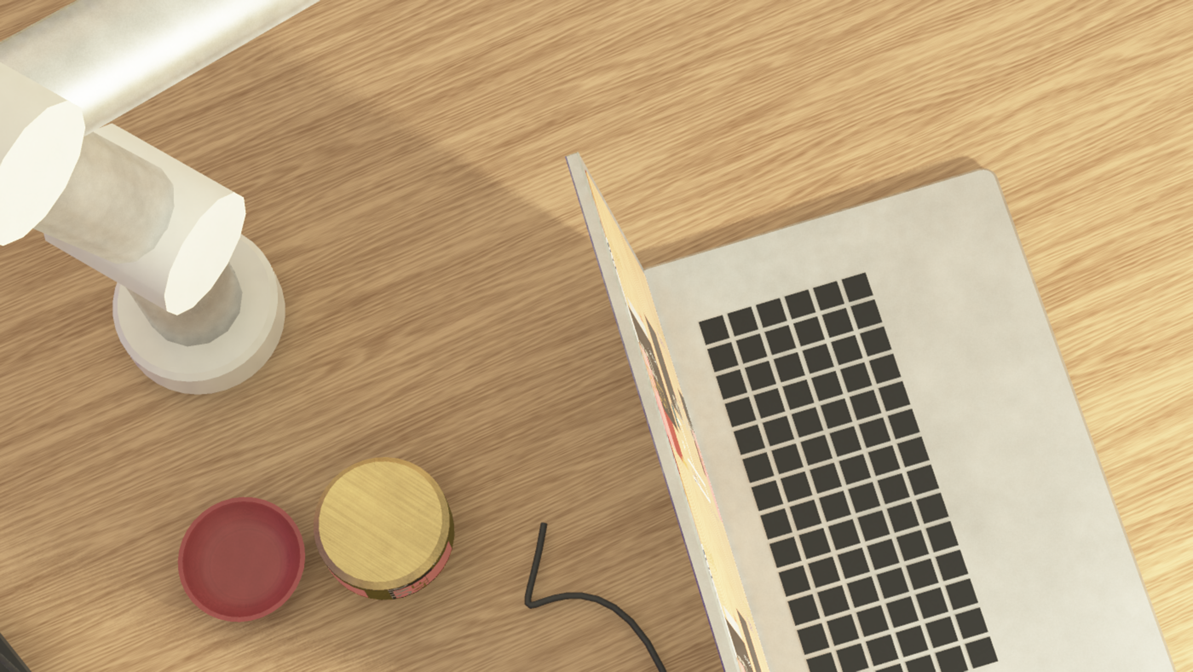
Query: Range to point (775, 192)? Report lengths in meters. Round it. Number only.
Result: 1.9
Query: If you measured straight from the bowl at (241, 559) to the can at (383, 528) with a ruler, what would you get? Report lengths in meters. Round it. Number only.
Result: 0.1
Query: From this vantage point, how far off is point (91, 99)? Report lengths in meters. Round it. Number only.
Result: 1.5
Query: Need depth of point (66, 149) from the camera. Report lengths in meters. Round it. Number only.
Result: 1.5
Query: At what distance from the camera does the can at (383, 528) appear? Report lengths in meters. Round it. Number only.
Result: 1.8
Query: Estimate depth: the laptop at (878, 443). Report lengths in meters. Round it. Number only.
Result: 1.8
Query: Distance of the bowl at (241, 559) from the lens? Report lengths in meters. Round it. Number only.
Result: 1.8
